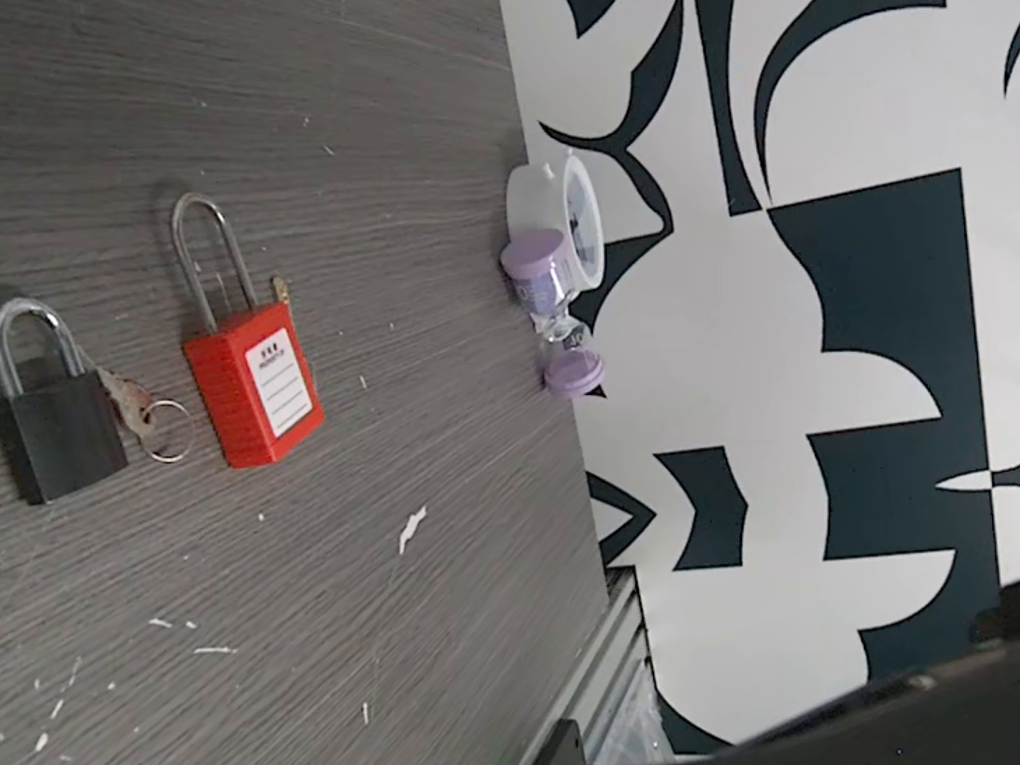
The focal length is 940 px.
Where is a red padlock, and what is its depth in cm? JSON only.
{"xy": [250, 370], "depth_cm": 32.1}
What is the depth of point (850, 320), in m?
0.702
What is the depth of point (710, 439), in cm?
75.6
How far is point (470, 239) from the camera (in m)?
0.562
